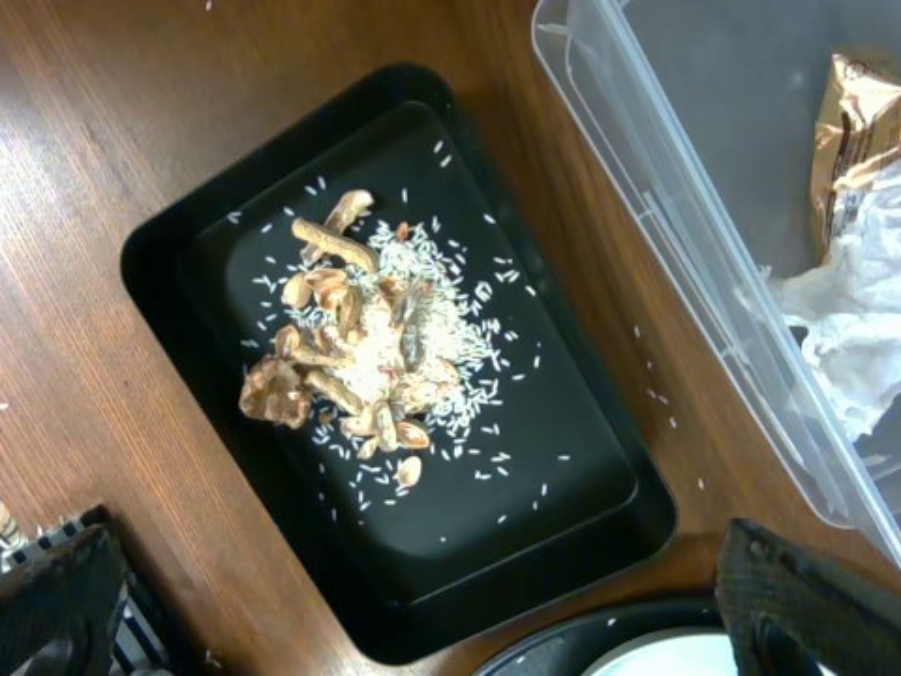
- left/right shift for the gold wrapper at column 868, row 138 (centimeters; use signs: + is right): +19.8
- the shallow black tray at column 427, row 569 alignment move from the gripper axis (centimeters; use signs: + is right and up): [+0.1, -21.2]
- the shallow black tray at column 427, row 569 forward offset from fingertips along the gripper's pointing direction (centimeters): 19.5
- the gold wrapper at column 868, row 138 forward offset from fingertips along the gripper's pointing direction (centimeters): 21.1
